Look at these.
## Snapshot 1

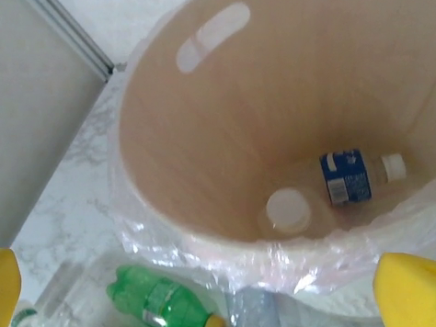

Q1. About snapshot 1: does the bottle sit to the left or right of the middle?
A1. left

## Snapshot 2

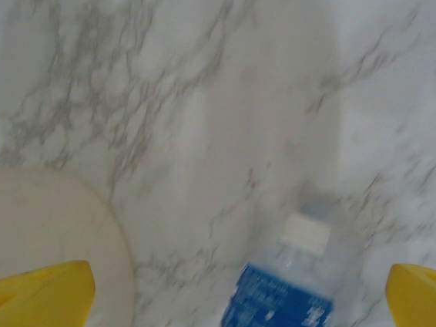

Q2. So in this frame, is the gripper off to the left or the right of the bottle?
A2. left

